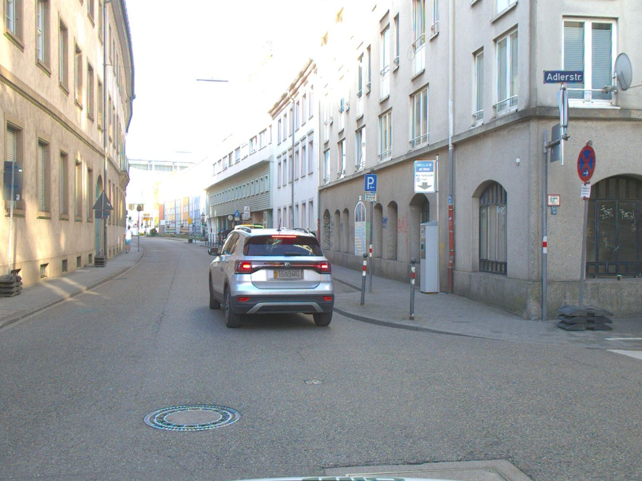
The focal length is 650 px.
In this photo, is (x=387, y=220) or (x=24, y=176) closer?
(x=24, y=176)

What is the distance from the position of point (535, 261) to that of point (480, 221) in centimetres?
280

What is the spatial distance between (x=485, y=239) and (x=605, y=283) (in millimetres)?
3069

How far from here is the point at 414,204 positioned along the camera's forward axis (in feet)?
61.8

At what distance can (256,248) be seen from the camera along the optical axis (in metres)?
10.0

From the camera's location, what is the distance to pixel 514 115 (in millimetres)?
12262

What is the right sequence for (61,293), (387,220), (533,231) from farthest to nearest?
(387,220), (61,293), (533,231)

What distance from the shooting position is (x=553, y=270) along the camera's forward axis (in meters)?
11.8

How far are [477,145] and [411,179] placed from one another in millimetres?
4740

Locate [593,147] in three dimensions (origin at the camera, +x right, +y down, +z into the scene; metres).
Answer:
(4.45, -1.45, 10.60)

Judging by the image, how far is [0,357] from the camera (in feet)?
26.2

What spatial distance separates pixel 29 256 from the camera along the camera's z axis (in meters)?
17.7

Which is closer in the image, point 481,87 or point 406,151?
point 481,87

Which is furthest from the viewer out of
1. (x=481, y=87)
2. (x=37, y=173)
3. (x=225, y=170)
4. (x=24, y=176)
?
(x=225, y=170)

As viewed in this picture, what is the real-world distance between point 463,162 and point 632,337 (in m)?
6.37

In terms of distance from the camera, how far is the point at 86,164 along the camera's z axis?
26617 millimetres

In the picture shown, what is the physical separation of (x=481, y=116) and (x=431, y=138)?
8.82 ft

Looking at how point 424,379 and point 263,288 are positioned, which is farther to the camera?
point 263,288

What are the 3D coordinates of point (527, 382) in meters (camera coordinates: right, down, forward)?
(2.06, 1.35, 6.46)

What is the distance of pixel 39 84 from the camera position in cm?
1873

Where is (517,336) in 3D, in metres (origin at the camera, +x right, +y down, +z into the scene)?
(2.99, 1.40, 9.90)

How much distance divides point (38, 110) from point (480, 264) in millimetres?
13112

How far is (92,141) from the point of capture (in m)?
27.8
